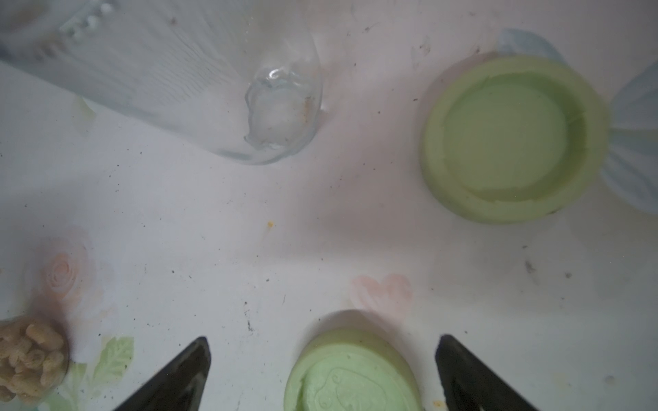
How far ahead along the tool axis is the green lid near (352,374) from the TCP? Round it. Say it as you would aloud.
Two centimetres.
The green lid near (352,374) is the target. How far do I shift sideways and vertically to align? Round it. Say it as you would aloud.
Two centimetres right, five centimetres down.
